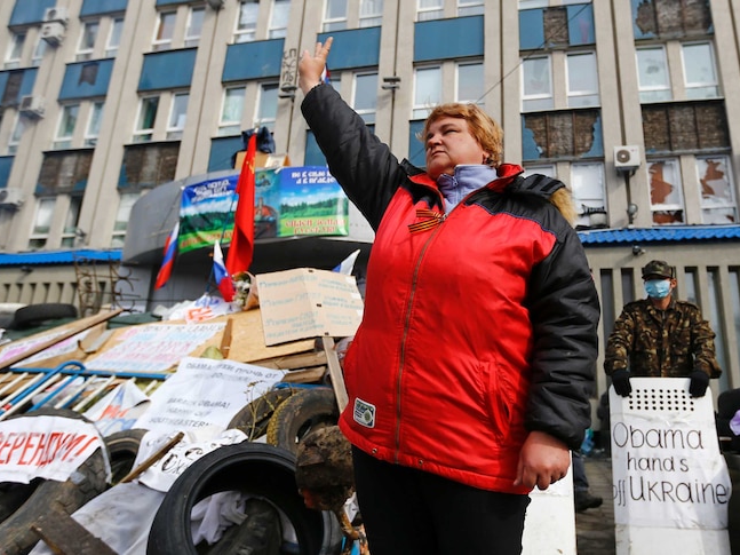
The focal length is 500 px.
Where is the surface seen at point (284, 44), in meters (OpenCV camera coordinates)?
(-2.88, -7.89, 16.92)

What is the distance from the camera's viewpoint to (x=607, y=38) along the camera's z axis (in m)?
13.6

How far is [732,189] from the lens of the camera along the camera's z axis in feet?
38.2

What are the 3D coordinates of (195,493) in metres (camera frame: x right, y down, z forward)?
(-0.96, 1.19, 2.79)

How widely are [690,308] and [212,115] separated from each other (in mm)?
15845

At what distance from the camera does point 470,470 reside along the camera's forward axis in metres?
1.34

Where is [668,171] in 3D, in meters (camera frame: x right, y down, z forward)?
(7.60, -2.71, 12.27)

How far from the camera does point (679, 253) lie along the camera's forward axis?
10.9 metres

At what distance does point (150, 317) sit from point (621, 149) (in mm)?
11727

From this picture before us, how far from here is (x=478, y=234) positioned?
1.52 m

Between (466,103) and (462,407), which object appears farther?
(466,103)

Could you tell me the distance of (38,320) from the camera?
1083cm

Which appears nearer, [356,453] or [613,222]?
[356,453]

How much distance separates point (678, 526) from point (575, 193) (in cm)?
1043

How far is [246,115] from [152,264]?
5.67 m

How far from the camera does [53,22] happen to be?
64.7 feet

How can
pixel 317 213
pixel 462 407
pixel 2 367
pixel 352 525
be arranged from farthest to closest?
pixel 317 213, pixel 2 367, pixel 352 525, pixel 462 407

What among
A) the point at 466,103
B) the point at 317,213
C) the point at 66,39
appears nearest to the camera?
the point at 466,103

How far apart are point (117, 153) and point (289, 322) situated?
14439mm

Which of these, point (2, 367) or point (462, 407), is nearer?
point (462, 407)

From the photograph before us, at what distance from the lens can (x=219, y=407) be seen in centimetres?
488

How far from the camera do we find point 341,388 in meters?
4.85

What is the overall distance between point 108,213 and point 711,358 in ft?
56.8
